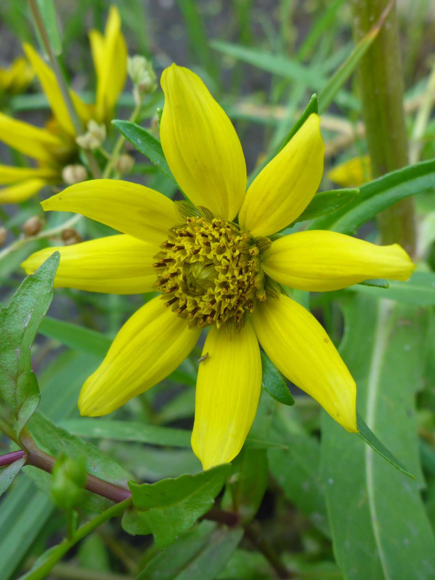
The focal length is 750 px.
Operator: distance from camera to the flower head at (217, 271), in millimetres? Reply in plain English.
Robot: That's 89mm.
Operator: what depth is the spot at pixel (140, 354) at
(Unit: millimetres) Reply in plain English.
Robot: Depth: 87mm.
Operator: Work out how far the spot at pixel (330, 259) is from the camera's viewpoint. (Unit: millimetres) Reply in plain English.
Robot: The camera is 77mm from the spot at pixel (330, 259).
